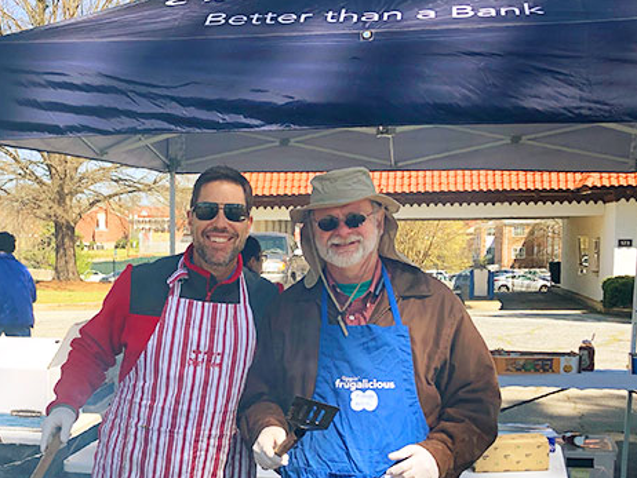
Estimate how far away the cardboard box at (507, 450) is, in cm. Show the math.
Opposite edges: (475, 462), (550, 458)
Real size ≈ 25.2 cm
Apparent size = √((550 − 475)² + (462 − 458)²) = 75 px
Focal length ≈ 800 px
Depth = focal length × real size / apparent size = 800 × 25.2 / 75 = 268.8 cm
